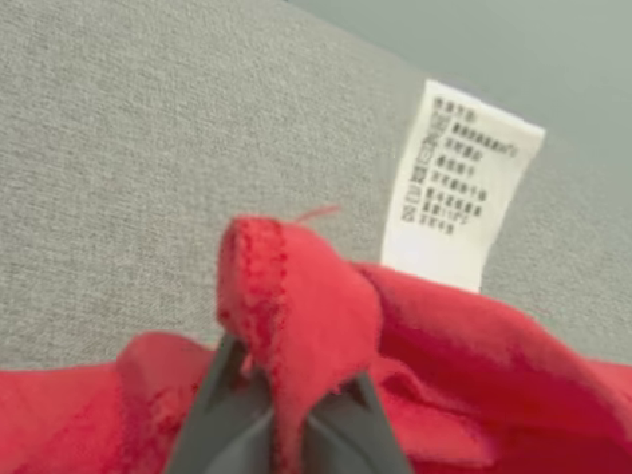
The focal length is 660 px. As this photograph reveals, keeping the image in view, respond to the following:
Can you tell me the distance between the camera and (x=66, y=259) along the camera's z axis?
0.169m

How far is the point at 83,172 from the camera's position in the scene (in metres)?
0.191

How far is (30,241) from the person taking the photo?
6.55 inches

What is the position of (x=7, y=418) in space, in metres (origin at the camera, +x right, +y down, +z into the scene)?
(-0.061, 0.036, 0.123)

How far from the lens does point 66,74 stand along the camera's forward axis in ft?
0.702

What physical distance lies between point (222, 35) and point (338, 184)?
0.298ft

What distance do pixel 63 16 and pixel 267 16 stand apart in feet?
0.412

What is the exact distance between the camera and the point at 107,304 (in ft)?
0.550

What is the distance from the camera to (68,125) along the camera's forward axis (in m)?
0.199

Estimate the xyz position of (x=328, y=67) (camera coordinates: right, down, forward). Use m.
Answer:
(0.007, -0.085, 0.331)

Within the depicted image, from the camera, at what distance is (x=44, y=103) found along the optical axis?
0.654ft

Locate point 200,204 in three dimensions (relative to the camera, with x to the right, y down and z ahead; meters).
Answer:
(-0.037, -0.011, 0.210)

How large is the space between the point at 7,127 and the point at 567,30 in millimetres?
741

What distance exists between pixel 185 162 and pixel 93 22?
0.233ft

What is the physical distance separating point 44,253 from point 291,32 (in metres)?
0.210

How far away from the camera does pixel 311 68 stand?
0.319 m

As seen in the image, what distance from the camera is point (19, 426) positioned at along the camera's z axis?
4.83 inches
